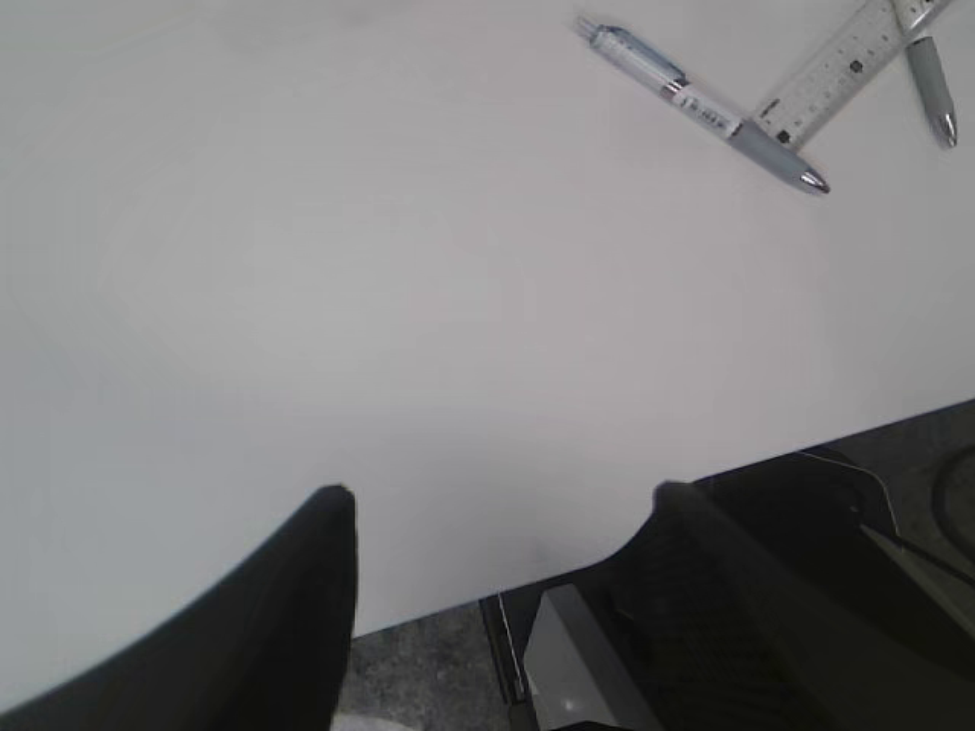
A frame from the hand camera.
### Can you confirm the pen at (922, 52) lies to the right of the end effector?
Yes

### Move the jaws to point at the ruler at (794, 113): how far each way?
Right by 14.8 centimeters / up by 4.4 centimeters

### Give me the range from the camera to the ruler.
37.7 centimeters

